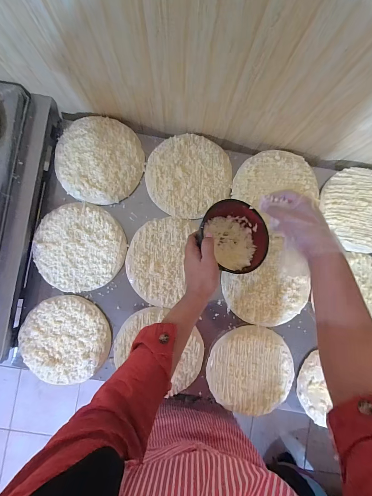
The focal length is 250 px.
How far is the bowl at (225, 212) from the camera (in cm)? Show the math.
Endpoints: (232, 198), (232, 273)
True size: about 15.0 cm
Size in pixels = 273 - 198 = 75 px
Distance from the camera = focal length * true size / size in pixels = 250 * 15.0 / 75 = 50.0 cm
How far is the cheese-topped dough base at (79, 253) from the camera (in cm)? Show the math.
Endpoints: (31, 247), (127, 247)
True size: about 21.9 cm
Size in pixels = 127 - 31 = 96 px
Distance from the camera = focal length * true size / size in pixels = 250 * 21.9 / 96 = 57.0 cm
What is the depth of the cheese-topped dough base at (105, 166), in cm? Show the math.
Endpoints: (54, 160), (145, 160)
True size: about 21.4 cm
Size in pixels = 145 - 54 = 91 px
Distance from the camera = focal length * true size / size in pixels = 250 * 21.4 / 91 = 58.8 cm
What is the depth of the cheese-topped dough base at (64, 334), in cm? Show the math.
Endpoints: (17, 340), (112, 340)
True size: about 21.3 cm
Size in pixels = 112 - 17 = 95 px
Distance from the camera = focal length * true size / size in pixels = 250 * 21.3 / 95 = 56.1 cm
